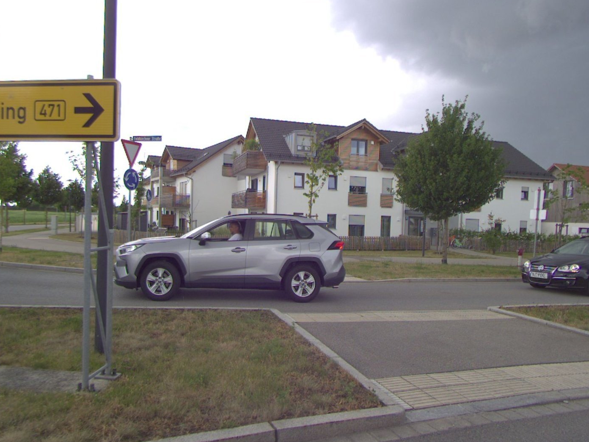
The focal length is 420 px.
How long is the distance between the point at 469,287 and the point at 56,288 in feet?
31.1

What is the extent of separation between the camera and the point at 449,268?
14.4 m

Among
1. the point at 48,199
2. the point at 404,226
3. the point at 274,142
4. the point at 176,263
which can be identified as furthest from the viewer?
the point at 48,199

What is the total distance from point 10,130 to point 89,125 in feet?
2.20

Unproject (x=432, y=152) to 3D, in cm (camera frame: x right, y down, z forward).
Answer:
(591, -282, 1835)

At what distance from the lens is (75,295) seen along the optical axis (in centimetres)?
735

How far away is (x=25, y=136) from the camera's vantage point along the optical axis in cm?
314

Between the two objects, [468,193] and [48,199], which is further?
[48,199]

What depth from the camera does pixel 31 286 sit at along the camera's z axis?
7.88 m

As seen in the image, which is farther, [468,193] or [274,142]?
[274,142]

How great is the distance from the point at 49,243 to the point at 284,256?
658 inches

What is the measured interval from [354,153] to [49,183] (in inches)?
1264

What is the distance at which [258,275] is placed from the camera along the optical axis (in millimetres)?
7806

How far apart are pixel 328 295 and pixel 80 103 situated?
20.9ft

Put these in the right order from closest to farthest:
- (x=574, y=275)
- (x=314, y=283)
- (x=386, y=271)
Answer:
(x=314, y=283), (x=574, y=275), (x=386, y=271)

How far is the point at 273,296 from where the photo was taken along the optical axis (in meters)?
8.19

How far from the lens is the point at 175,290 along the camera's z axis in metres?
7.62

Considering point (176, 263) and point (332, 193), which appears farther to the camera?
point (332, 193)

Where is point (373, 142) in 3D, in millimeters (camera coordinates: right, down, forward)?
(6230, -5949, 33492)

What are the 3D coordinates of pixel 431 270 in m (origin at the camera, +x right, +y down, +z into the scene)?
(4.35, 1.53, 13.58)

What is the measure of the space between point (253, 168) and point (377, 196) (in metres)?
10.3

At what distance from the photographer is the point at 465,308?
7.71 metres

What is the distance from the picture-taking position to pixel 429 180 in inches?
686
